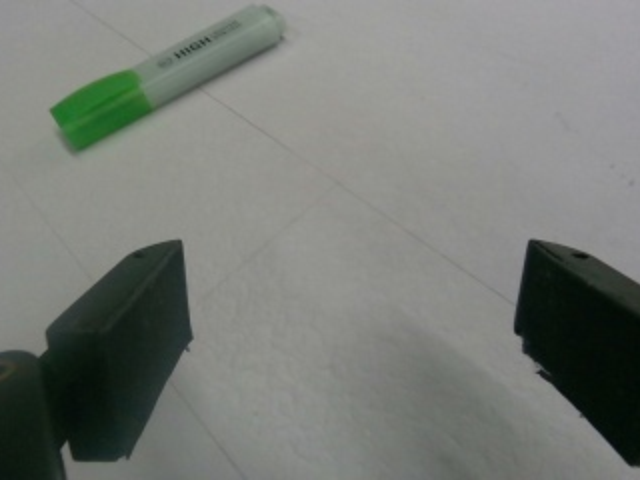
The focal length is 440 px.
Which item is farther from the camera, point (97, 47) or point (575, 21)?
point (97, 47)

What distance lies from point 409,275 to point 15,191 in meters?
0.171

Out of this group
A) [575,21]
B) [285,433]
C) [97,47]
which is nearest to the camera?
[285,433]

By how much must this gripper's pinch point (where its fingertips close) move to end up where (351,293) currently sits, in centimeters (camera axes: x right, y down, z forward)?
(0.3, 0.9, 3.4)

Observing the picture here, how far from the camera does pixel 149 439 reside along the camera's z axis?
126mm

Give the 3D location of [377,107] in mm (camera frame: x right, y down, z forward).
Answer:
(25, -59, 194)

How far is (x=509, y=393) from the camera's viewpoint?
125 mm

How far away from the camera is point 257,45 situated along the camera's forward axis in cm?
21.5

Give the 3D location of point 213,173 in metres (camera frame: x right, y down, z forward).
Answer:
(-0.045, -0.028, 0.180)

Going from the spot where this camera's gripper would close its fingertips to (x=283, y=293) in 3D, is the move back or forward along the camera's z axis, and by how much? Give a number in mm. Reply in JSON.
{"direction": "forward", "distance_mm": 36}

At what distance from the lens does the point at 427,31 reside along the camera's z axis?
22.3cm

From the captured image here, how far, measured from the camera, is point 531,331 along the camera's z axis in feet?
0.309

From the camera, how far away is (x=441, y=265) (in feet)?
0.490

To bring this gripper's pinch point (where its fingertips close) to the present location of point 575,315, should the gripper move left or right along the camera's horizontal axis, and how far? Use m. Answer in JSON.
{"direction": "right", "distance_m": 0.040}

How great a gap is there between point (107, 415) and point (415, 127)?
6.27 inches

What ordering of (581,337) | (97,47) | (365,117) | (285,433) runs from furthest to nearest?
1. (97,47)
2. (365,117)
3. (285,433)
4. (581,337)

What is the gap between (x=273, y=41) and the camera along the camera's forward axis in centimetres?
22.0

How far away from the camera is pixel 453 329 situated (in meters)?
0.137

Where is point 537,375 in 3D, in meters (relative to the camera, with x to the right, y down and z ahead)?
(0.063, 0.040, 0.127)

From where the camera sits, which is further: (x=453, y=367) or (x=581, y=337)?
(x=453, y=367)

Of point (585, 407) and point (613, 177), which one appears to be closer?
point (585, 407)

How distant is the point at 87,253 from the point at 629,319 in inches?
6.62

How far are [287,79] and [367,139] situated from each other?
0.057 m

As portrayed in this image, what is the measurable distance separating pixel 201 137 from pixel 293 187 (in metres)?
0.053

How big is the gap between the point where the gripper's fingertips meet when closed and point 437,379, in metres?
0.046

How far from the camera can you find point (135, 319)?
7.2 cm

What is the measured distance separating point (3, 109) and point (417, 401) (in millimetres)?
242
